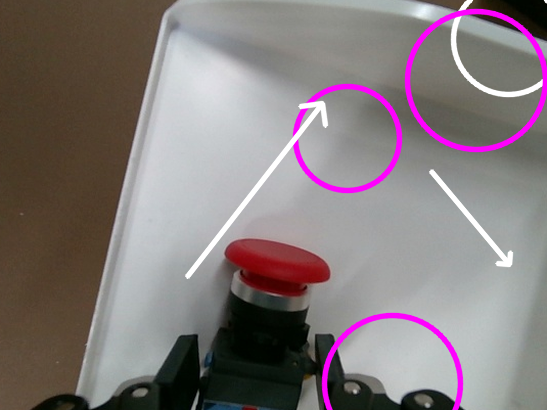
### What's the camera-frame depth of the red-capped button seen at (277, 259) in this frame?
136 mm

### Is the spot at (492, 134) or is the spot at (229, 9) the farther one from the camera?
the spot at (492, 134)

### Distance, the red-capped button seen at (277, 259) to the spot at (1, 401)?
302 mm

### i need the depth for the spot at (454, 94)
152 mm

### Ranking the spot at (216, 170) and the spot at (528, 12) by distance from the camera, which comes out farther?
the spot at (528, 12)

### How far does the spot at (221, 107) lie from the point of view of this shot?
155 mm

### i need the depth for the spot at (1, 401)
305 mm

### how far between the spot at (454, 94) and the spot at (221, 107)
91 mm

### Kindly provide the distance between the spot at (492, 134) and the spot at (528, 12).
215 mm

